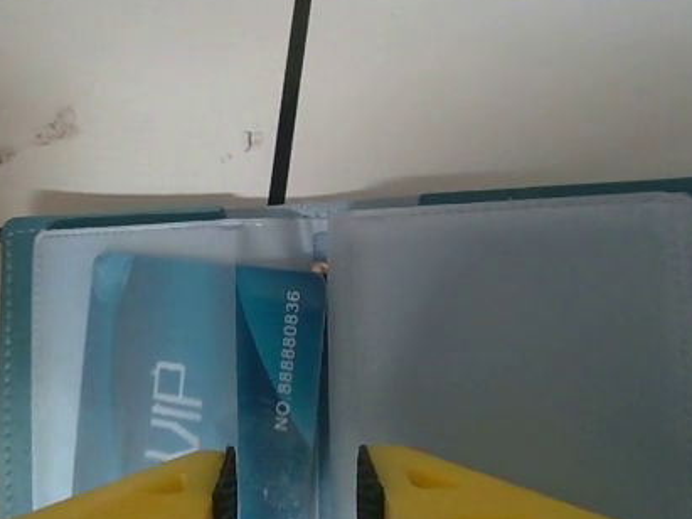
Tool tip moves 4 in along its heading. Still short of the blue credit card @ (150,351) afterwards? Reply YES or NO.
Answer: NO
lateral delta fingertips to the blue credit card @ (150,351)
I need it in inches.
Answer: left by 1.2 in
